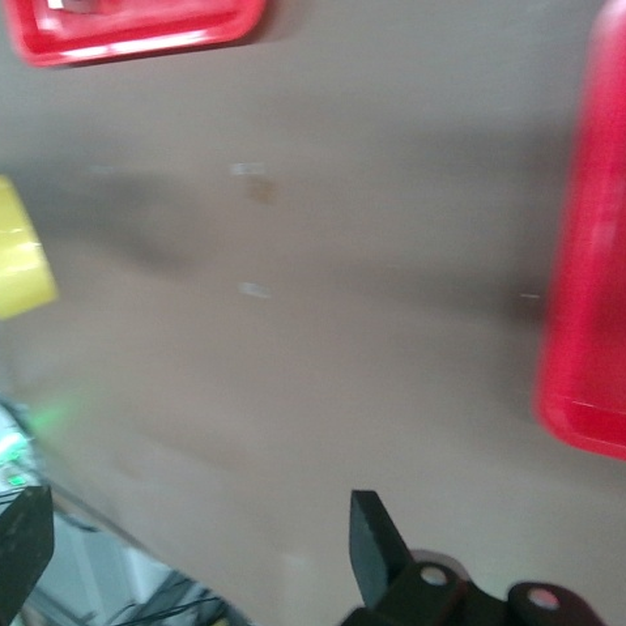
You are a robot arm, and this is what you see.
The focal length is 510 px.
From the jaws, how far left or right is the plain red rectangular tray at (x=597, y=369)?
right by 0.295 metres
Is the plain red rectangular tray at (x=597, y=369) still farther away than 0.31 metres along the line the tool tip is pointing? Yes or no?
no
